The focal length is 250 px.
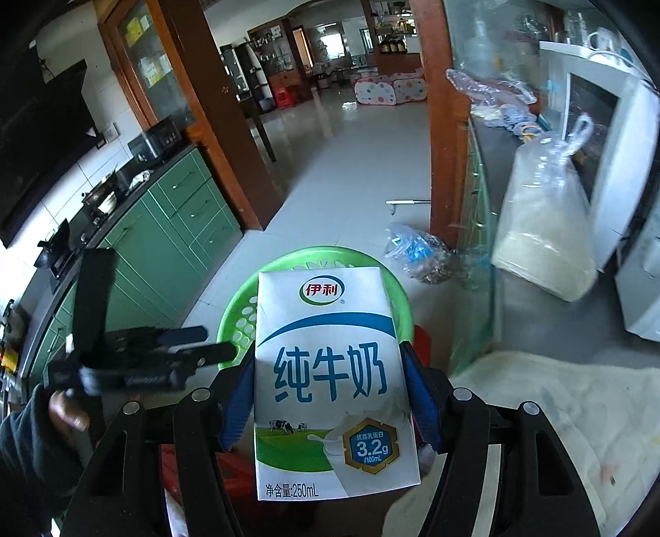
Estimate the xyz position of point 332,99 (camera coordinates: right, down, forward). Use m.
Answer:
(0.064, -3.357, 3.808)

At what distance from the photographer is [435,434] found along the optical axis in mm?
65

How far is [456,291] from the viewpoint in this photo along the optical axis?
3.360ft

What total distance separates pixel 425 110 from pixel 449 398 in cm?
366.9

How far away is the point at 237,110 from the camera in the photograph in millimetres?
1159

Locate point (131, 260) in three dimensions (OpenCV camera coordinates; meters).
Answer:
(-0.965, -0.107, 0.961)

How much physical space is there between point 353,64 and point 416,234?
5.435 metres

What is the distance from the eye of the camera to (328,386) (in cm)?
9.6

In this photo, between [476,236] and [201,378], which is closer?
[476,236]

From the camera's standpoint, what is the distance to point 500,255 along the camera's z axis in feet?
0.726

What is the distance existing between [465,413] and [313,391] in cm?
5.8

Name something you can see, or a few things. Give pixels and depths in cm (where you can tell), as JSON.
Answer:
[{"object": "plastic bag", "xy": [416, 252], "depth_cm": 109.7}, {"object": "cream cloth", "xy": [557, 413]}, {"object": "wooden post", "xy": [445, 165], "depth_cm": 84.8}]

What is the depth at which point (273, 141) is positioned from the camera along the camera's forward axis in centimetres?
285.1

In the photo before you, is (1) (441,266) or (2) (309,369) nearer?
(2) (309,369)

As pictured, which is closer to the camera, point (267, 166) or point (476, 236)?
point (476, 236)

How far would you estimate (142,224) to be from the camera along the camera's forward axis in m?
0.973

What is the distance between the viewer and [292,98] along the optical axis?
3977mm

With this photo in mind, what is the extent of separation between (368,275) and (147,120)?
6.057 ft
